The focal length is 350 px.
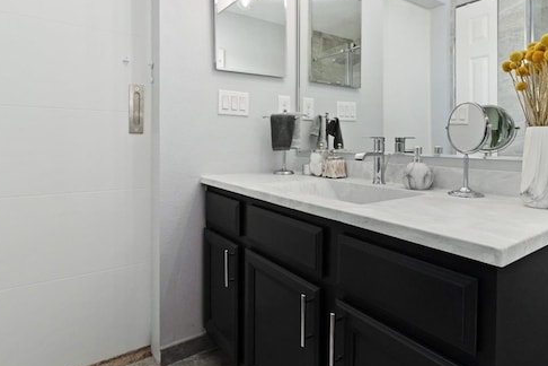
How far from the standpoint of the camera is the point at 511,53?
1.08 metres

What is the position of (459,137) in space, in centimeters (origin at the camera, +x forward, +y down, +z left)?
(118, -16, -63)

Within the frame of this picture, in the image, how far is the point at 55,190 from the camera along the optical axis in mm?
1503

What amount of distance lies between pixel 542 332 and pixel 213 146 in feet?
4.57

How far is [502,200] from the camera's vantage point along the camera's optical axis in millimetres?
1062

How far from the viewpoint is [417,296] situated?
741 millimetres

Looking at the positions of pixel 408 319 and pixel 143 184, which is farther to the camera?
pixel 143 184

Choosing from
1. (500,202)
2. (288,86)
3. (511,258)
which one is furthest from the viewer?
(288,86)

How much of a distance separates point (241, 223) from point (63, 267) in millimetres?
810

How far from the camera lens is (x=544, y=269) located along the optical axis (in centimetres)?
78

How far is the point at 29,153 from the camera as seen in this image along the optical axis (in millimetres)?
1430

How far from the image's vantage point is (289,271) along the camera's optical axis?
1.15 meters

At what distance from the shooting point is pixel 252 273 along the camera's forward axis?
133 cm

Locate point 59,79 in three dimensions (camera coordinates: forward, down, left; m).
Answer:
(1.46, -0.43, 0.89)

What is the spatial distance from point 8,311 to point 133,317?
500 millimetres

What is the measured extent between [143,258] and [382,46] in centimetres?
149

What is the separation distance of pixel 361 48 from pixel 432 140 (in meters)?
0.60

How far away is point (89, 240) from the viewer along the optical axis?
160 cm

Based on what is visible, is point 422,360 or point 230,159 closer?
point 422,360

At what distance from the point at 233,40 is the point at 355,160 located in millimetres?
854

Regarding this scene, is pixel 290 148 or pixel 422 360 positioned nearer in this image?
pixel 422 360

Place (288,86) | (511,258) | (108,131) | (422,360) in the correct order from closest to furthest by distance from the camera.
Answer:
(511,258) < (422,360) < (108,131) < (288,86)

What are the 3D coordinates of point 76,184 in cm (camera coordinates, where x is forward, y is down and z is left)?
(154, 0, 85)
